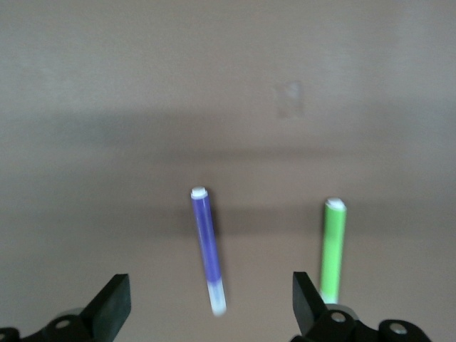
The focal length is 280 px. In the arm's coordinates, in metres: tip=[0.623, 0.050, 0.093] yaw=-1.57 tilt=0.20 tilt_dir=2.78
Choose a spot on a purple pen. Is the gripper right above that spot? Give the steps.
Purple pen: at (207, 246)
Where the gripper would land: (226, 211)
Gap right in the image ≈ -0.019 m
Gap up in the image ≈ -0.034 m
Image right, in the arm's axes = (cos(yaw), sin(yaw)) = (cos(-1.57), sin(-1.57)) = (0.001, -1.000)
Image up, in the arm's axes = (-sin(yaw), cos(yaw)) = (1.000, 0.001)
Move = gap right × image right + gap up × image up = -0.019 × (0.001, -1.000) + (-0.034) × (1.000, 0.001) = (-0.034, 0.019) m
Target = tip + move = (0.623, 0.050) + (-0.034, 0.019) = (0.589, 0.069) m
Length of the move = √((-0.034)² + 0.019²) = 0.039 m
Lined up (within 0.02 m)? 0.039 ≥ 0.02, so no
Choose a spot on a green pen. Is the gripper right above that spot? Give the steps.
Green pen: at (333, 242)
Where the gripper would land: (226, 211)
Gap right in the image ≈ 0.099 m
Gap up in the image ≈ -0.028 m
Image right, in the arm's axes = (cos(yaw), sin(yaw)) = (cos(-1.57), sin(-1.57)) = (0.001, -1.000)
Image up, in the arm's axes = (-sin(yaw), cos(yaw)) = (1.000, 0.001)
Move = gap right × image right + gap up × image up = 0.099 × (0.001, -1.000) + (-0.028) × (1.000, 0.001) = (-0.028, -0.099) m
Target = tip + move = (0.623, 0.050) + (-0.028, -0.099) = (0.595, -0.049) m
Length of the move = √((-0.028)² + (-0.099)²) = 0.103 m
Lined up (within 0.02 m)? 0.103 ≥ 0.02, so no
